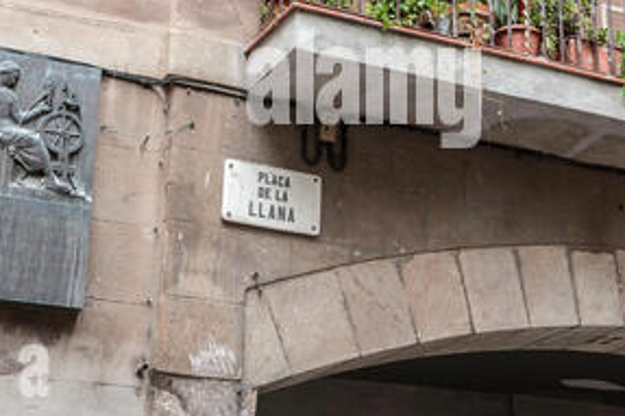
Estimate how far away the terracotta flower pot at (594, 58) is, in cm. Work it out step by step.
Opposite edges: (563, 50), (619, 61)
Real span ≈ 28.6 cm
Span in the image = √((619 − 563)² + (61 − 50)²) = 57 px
Focal length ≈ 1460 px
Depth = focal length × real span / span in the image = 1460 × 28.6 / 57 = 732.6 cm
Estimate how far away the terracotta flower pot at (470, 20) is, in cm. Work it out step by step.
Opposite edges: (472, 1), (472, 38)
Real span ≈ 17.8 cm
Span in the image = 38 − 1 = 37 px
Depth = focal length × real span / span in the image = 1460 × 17.8 / 37 = 702.4 cm
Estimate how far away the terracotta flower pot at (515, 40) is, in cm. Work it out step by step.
Opposite edges: (494, 34), (541, 42)
Real span ≈ 23.3 cm
Span in the image = √((541 − 494)² + (42 − 34)²) = 48 px
Depth = focal length × real span / span in the image = 1460 × 23.3 / 48 = 708.7 cm
